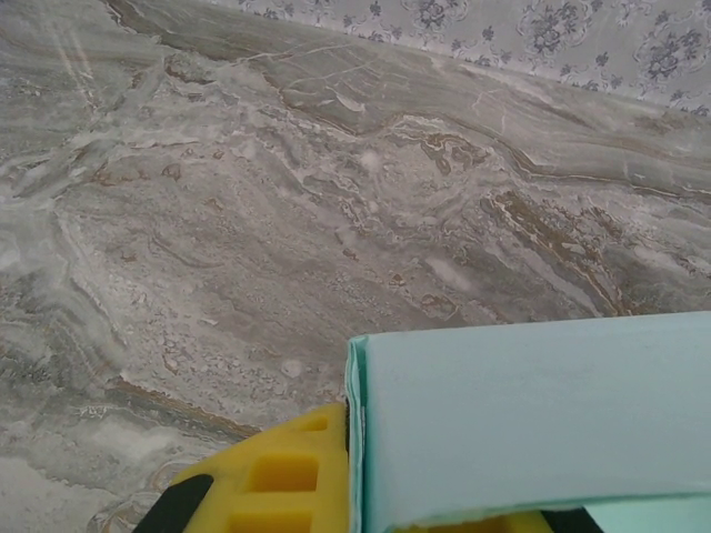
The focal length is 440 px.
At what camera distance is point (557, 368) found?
0.093 meters

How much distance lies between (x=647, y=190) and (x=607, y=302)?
13.0 centimetres

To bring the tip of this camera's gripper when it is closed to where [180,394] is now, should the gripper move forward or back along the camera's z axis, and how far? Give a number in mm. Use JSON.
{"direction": "forward", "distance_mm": 124}

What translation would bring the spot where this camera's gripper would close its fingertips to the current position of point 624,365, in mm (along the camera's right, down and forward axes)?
(56, -14, 1)

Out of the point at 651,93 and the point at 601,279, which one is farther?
the point at 651,93

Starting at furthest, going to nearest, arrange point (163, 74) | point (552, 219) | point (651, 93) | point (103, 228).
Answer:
point (651, 93) > point (163, 74) > point (552, 219) > point (103, 228)

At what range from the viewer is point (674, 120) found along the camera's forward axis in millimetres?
409

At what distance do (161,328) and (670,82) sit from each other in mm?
511

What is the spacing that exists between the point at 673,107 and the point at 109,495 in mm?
571

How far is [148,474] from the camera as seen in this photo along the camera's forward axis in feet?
0.642

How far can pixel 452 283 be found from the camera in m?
0.274

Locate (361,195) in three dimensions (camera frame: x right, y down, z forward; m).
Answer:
(0.000, -0.050, 0.308)

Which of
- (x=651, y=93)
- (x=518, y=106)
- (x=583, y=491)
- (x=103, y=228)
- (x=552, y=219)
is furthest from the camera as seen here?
(x=651, y=93)

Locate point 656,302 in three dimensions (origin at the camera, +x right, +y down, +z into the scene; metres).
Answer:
(0.194, 0.023, 0.283)

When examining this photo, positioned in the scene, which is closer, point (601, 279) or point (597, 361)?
point (597, 361)

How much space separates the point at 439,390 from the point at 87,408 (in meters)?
0.197

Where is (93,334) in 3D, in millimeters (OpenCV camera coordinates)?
(-142, 36, 230)

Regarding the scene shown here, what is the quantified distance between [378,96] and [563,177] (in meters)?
0.169

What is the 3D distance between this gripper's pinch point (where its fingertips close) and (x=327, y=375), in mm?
142

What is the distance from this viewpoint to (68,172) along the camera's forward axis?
11.48 inches

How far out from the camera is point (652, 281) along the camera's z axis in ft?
0.961

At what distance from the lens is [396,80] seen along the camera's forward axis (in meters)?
0.395

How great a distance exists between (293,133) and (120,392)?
0.714 ft

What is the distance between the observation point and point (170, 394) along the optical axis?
0.217 meters

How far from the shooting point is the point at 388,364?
95 mm

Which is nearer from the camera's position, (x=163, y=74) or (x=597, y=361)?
(x=597, y=361)

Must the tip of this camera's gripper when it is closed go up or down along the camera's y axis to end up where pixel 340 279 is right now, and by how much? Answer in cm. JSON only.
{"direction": "up", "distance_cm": 2.8}
